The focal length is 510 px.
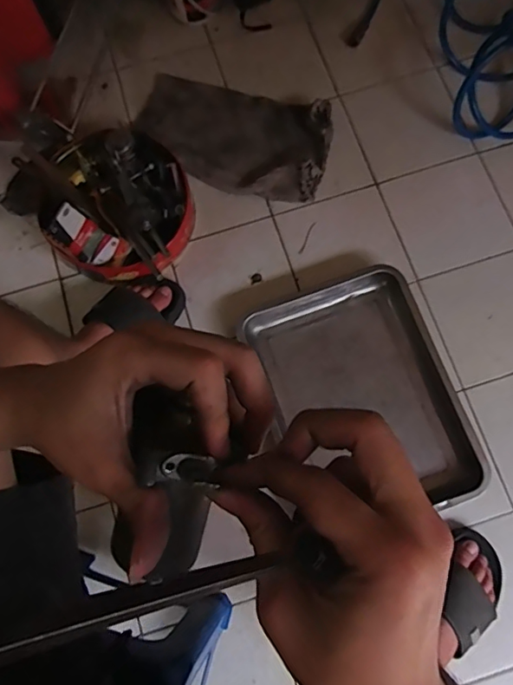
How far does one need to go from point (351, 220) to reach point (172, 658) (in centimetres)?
70.8

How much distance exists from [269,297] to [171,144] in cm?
34.7

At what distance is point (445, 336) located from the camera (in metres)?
0.857

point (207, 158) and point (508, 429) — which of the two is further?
point (207, 158)

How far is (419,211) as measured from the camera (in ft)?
2.970

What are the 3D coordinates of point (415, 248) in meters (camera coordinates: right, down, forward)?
(0.277, -0.164, 0.890)

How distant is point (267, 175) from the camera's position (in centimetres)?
89.9

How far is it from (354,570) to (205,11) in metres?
1.099

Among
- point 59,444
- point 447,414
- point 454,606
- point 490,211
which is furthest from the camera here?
point 490,211

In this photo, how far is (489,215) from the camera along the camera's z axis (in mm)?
902

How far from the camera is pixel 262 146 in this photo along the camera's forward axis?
0.929m

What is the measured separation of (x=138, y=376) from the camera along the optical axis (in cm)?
23.5

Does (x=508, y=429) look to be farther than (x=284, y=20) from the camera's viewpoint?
No

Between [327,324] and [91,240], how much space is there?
1.333 ft

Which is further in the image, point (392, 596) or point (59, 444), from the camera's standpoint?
point (59, 444)

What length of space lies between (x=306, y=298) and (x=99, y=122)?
50.9 centimetres

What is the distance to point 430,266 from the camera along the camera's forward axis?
885mm

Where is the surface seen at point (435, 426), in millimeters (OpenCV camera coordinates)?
(280, 131, 800)

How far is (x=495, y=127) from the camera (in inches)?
37.19

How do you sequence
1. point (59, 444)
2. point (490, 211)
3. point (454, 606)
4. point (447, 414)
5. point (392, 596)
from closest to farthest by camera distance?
1. point (392, 596)
2. point (59, 444)
3. point (454, 606)
4. point (447, 414)
5. point (490, 211)

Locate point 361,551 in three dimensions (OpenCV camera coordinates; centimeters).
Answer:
(4.0, 8.0, 19.6)

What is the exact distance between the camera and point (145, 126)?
3.123 feet

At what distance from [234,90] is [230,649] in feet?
3.132
